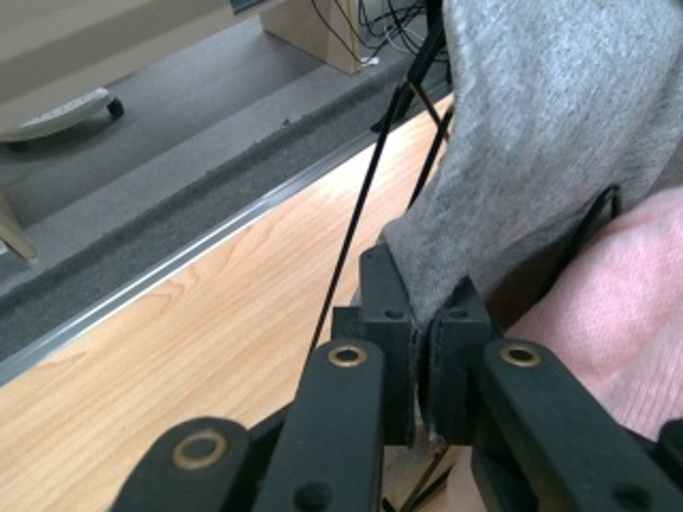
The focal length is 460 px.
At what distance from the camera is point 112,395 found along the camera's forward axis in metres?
0.313

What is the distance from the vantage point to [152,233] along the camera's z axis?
123.9 cm

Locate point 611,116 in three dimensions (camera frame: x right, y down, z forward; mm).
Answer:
(56, -29, 94)

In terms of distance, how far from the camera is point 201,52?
1.830 metres

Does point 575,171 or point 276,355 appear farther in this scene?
point 276,355

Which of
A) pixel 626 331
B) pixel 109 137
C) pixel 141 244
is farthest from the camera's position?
pixel 109 137

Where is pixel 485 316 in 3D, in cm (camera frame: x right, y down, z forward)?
(2.6, 1.1, 8.2)

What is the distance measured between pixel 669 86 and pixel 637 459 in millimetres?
129

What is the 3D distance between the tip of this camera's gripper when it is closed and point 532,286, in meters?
0.065

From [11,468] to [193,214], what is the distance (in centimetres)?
102.2

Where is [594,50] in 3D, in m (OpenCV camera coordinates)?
(0.051, -0.041, 0.090)

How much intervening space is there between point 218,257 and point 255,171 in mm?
1008

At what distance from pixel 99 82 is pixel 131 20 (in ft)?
0.540

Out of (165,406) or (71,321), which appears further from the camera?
(71,321)

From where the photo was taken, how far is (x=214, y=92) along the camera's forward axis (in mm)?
1637

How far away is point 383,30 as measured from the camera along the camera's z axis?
1.771m

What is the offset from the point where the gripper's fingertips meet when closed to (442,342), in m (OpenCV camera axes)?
(0.004, 0.008, -0.032)

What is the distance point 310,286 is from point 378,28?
1.706 meters

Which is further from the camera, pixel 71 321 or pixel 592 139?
pixel 71 321

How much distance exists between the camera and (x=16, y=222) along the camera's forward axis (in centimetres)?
130.2

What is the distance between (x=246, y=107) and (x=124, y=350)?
1.350 m

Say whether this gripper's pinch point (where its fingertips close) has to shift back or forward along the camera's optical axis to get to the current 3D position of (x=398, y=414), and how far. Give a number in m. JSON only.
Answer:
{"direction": "back", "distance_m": 0.032}

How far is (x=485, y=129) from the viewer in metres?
0.078

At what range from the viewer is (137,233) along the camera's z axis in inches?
49.05

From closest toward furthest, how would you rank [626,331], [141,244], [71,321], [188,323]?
1. [626,331]
2. [188,323]
3. [71,321]
4. [141,244]

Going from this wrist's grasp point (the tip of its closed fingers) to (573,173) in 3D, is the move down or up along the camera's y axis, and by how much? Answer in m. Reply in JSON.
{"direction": "up", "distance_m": 0.025}

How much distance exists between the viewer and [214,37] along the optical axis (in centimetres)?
189.3
